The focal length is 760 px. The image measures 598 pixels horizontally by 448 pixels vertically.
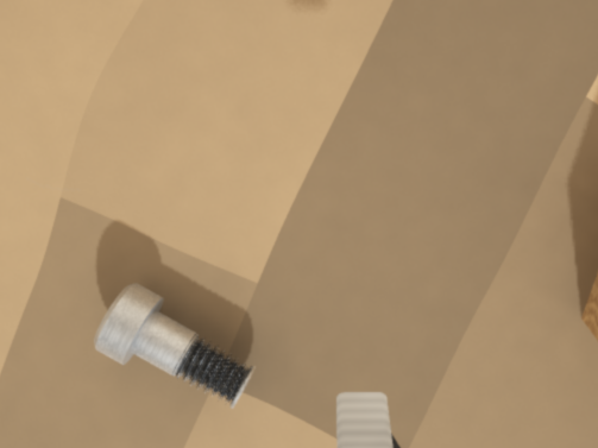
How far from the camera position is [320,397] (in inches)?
7.63

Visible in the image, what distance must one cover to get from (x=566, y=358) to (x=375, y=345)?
1.83 inches

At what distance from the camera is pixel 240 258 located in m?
0.189

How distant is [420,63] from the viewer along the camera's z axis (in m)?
0.175

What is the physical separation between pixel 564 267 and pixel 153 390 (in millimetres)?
108

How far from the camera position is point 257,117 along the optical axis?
7.17 inches

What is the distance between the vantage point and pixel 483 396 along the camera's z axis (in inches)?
7.40

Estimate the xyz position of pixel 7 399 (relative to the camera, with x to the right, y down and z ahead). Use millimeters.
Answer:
(-78, 47, 206)

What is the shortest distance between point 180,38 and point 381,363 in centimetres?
9.3

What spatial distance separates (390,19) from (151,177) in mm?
69

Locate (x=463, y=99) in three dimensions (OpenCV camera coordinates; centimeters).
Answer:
(3.8, -2.9, 17.5)

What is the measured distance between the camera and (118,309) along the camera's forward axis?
0.584 feet

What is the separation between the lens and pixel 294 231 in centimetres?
18.6

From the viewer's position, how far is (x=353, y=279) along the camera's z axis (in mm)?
187
